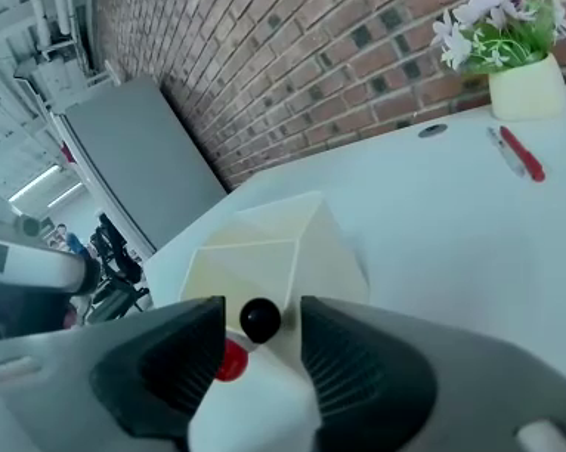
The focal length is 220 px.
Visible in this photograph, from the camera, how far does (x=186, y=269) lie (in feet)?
1.553

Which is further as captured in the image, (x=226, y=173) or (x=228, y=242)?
(x=226, y=173)

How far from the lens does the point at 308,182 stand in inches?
20.94

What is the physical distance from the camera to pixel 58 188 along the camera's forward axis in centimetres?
308.3

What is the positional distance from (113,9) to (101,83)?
0.600 meters

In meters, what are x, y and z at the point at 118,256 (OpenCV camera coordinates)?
(-1.626, 0.358, 1.919)

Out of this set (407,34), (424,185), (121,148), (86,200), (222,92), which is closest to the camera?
(424,185)

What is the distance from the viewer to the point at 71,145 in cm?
71.8

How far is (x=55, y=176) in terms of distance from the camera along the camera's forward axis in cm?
301.8

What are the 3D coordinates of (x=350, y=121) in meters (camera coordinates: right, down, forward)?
(0.190, -0.277, 0.555)

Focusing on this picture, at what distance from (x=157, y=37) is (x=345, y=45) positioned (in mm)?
963

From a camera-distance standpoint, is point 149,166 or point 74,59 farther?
point 74,59

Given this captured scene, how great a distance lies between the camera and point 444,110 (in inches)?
15.40

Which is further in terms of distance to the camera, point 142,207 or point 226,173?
point 226,173

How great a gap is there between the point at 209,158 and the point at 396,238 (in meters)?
1.220

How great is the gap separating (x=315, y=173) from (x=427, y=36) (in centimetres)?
39.5

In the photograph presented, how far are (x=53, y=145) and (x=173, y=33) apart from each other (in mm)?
4232

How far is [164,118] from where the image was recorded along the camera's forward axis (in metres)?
0.975

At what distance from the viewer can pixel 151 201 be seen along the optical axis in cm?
96.2

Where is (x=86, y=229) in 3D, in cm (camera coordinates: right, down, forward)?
(-400.7, 22.6, 363.3)

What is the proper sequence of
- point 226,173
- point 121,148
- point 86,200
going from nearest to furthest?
1. point 121,148
2. point 226,173
3. point 86,200

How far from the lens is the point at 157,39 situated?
0.751 m

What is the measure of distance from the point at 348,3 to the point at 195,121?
954 mm
